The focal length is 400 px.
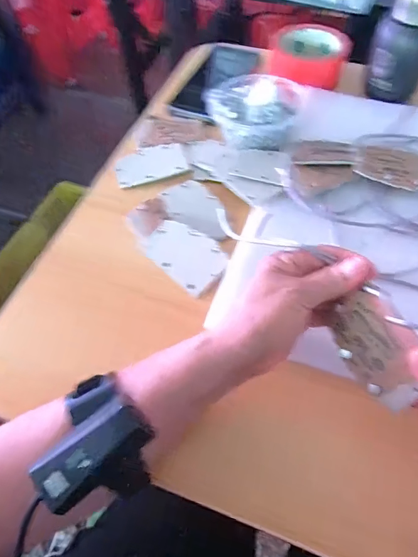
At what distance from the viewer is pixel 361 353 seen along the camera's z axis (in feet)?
0.949

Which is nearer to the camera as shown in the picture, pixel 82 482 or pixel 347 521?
pixel 82 482

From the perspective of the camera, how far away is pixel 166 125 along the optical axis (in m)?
0.528

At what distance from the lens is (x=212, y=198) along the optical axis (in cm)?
43.9

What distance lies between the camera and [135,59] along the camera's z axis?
100.2 cm

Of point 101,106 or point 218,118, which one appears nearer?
point 218,118

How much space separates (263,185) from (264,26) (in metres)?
0.852

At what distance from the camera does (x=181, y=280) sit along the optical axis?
15.33 inches

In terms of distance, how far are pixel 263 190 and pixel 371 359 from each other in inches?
8.62

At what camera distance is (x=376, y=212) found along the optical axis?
1.356 ft

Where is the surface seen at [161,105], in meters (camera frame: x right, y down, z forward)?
(-0.064, -0.233, 0.539)

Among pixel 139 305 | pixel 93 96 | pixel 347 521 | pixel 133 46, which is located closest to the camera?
pixel 347 521

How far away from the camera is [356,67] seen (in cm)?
53.0

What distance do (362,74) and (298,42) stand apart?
10.2 cm

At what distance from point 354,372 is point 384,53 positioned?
1.330 ft

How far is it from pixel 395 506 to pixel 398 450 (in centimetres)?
3.6

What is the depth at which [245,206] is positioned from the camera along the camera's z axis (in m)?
0.428

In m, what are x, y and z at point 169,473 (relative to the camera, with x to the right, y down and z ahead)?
(-0.028, 0.142, 0.292)

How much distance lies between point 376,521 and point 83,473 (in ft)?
0.655

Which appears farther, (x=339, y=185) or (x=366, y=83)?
(x=366, y=83)

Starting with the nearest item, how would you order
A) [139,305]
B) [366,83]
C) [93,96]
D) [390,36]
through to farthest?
[390,36] < [366,83] < [139,305] < [93,96]

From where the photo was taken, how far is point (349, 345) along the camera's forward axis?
295 millimetres

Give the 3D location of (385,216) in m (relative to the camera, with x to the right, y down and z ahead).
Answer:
(0.180, -0.063, 0.410)
